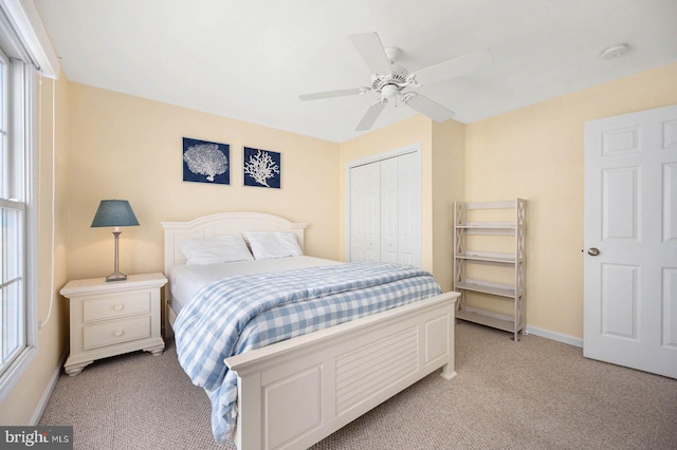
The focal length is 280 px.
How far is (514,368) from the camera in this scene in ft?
7.43

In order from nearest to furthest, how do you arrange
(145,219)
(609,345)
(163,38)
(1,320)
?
1. (1,320)
2. (163,38)
3. (609,345)
4. (145,219)

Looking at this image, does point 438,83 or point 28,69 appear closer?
point 28,69

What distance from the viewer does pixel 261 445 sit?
1195 millimetres

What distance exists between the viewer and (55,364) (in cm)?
204

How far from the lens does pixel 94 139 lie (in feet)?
8.55

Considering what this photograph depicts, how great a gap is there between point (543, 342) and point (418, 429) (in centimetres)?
196

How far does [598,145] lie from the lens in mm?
2400

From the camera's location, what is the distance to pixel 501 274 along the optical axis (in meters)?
3.19

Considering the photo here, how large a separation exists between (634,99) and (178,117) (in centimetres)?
430

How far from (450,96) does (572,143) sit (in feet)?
4.15

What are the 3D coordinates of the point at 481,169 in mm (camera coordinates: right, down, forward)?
(1746, -677, 3410)

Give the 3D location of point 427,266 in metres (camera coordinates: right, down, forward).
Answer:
(1.02, 0.48, 3.18)

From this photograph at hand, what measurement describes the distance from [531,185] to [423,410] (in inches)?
100

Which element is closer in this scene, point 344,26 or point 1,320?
point 1,320

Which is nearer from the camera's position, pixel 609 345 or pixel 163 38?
pixel 163 38

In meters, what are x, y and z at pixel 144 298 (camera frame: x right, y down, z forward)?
(-1.65, 0.63, 2.39)

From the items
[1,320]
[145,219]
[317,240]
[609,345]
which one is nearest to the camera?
[1,320]

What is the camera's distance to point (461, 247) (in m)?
3.48

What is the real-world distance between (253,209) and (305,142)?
1248 millimetres

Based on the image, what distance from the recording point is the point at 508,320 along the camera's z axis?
3.08m

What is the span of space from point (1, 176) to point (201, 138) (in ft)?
6.31

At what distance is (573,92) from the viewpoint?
2686 millimetres
